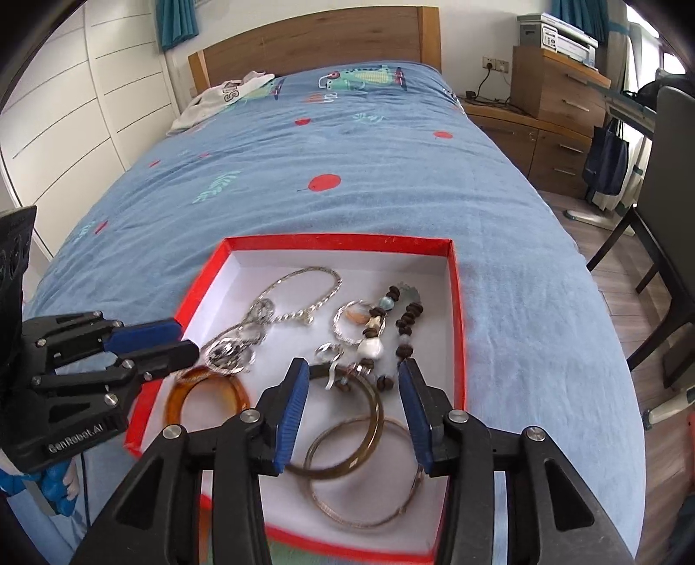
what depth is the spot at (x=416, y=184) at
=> about 31.3 cm
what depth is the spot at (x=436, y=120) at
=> about 54.2 cm
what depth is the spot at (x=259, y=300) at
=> about 22.3 cm
